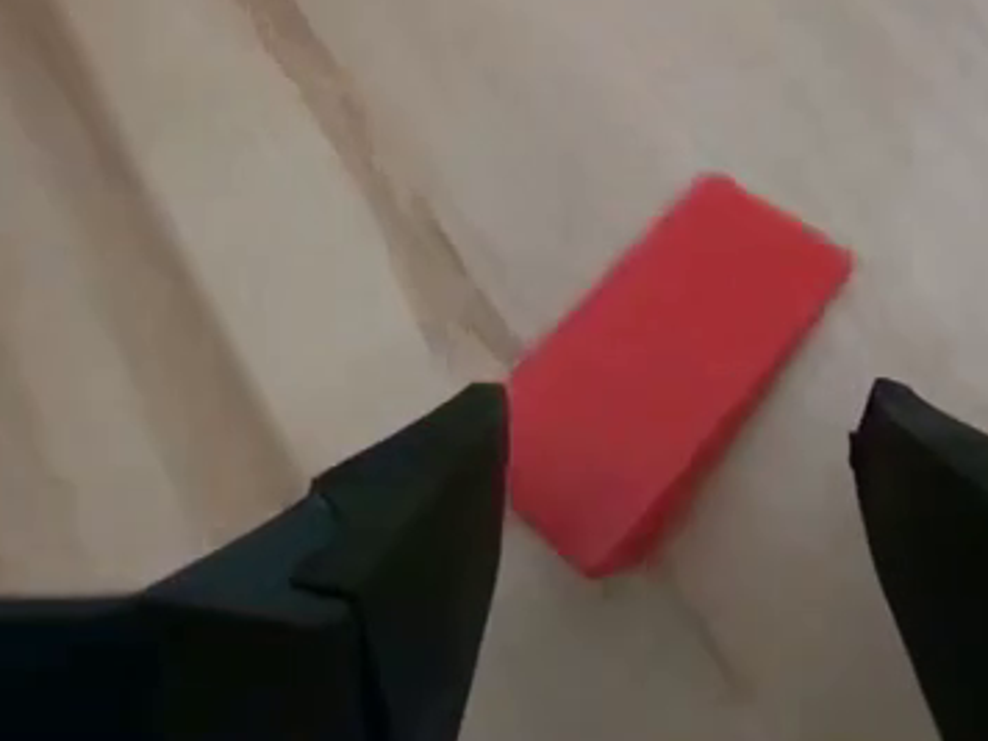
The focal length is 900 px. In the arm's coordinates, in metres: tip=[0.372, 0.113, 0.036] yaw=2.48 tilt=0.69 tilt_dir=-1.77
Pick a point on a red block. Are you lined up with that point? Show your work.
Red block: pixel (636, 384)
Spot straight below the gripper: (743, 427)
Error right in the picture: about -0.015 m
Error up in the picture: about 0.006 m
Picture right, in the arm's axes = (cos(yaw), sin(yaw)) = (cos(2.48), sin(2.48)) = (-0.789, 0.614)
Picture up, in the arm's axes = (-sin(yaw), cos(yaw)) = (-0.614, -0.789)
Move = error right * picture right + error up * picture up = -0.015 * (-0.789, 0.614) + 0.006 * (-0.614, -0.789) = (0.008, -0.014) m
Goal = tip + move = (0.372, 0.113) + (0.008, -0.014) = (0.380, 0.099) m
Length of the move = sqrt(0.008^2 + (-0.014)^2) = 0.016 m
Lined up (within 0.02 m)? 0.016 < 0.02, so yes
